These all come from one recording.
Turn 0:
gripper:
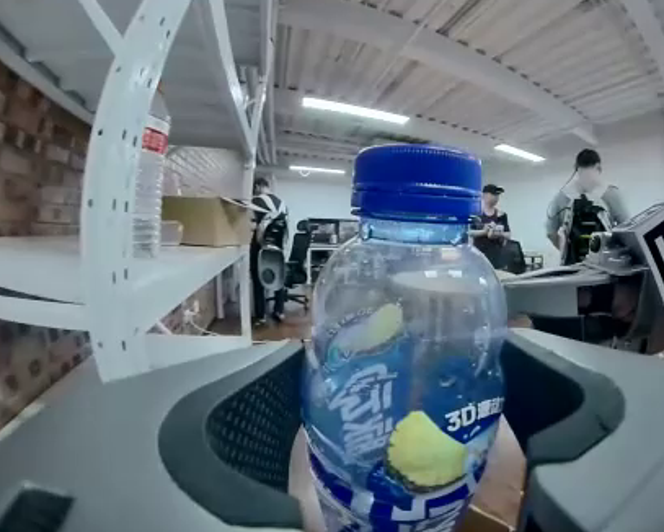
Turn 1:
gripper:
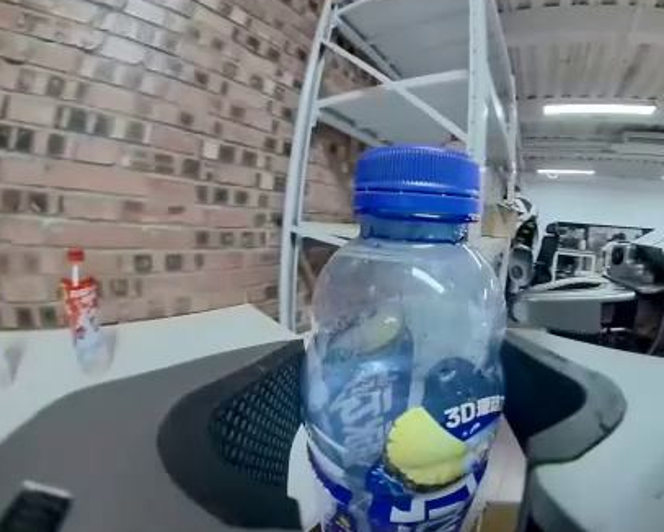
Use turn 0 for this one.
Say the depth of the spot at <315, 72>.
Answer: 2.44 m
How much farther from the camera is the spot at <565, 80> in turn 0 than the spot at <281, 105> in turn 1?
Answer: 0.75 m
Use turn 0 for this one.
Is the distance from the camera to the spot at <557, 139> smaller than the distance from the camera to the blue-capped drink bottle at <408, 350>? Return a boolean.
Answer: False
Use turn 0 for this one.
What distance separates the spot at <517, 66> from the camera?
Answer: 1.57 m
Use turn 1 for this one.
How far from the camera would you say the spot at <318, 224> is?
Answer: 0.86 m
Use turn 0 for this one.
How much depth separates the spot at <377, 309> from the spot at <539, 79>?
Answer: 1.56 m
